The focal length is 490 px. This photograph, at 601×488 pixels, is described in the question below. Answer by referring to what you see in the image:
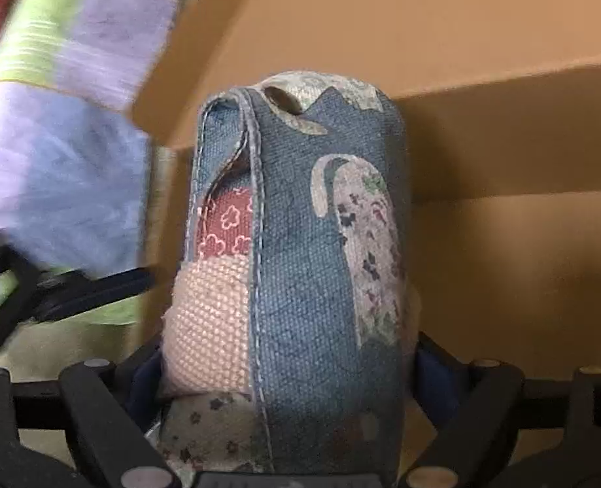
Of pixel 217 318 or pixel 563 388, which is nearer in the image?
pixel 563 388

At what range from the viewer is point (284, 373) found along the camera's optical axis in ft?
0.324

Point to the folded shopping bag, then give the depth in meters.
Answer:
[302, 260], 0.107 meters

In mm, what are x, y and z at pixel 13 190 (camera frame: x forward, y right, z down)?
(393, -265, -48)

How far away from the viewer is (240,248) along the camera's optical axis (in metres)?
0.110

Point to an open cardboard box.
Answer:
[498,76]

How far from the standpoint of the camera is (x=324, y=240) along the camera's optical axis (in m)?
0.110

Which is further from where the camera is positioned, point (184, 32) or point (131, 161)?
point (131, 161)

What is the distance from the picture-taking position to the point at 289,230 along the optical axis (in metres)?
0.108

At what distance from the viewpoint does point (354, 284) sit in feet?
0.358

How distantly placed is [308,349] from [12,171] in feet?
1.345

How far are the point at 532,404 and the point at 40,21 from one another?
1.814ft

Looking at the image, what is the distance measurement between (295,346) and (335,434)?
0.021 metres

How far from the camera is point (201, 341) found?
0.104m

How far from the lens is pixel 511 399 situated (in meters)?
0.082

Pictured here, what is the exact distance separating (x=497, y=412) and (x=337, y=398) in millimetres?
35

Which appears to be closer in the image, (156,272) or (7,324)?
(7,324)

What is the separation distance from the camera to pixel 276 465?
94 mm

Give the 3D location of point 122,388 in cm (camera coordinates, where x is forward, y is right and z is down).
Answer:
(10.0, -3.9, 3.2)
